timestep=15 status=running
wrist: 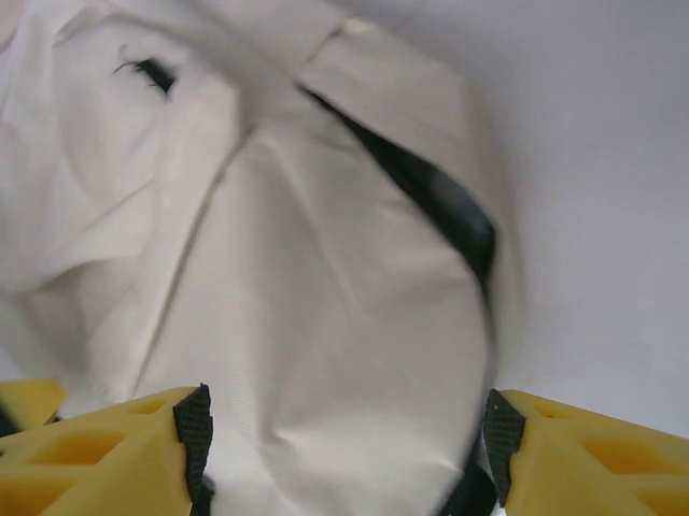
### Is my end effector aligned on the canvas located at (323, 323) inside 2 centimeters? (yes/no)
No

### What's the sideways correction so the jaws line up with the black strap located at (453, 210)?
Right: 5.2 centimeters

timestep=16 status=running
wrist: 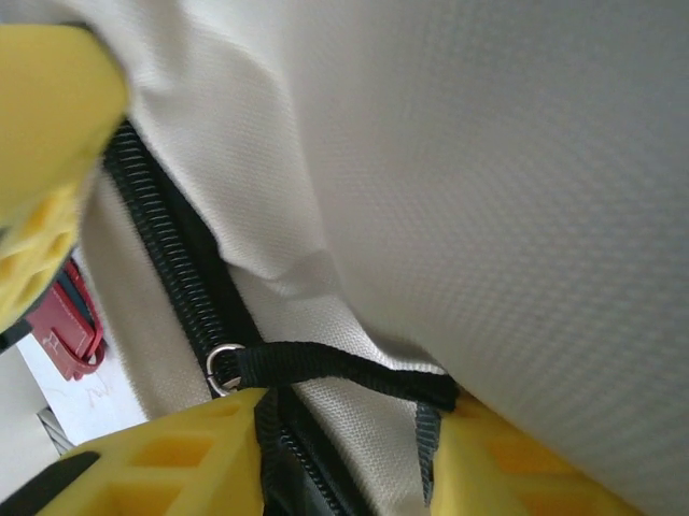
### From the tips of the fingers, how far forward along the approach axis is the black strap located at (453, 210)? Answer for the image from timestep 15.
12.9 centimeters

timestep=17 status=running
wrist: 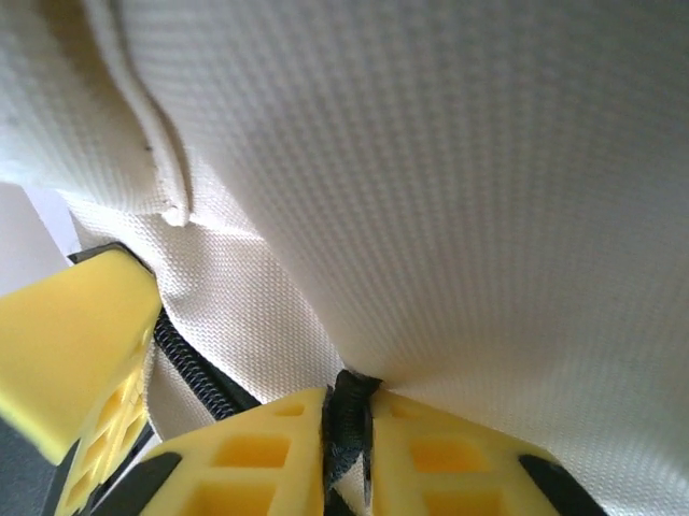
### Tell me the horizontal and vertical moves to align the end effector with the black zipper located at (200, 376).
Left: 3.3 centimeters, up: 0.6 centimeters

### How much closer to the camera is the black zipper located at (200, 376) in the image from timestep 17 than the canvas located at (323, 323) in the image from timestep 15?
9.7 centimeters

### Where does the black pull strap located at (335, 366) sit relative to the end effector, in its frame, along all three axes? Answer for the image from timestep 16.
Left: 0.3 centimeters, up: 0.9 centimeters, forward: 0.4 centimeters

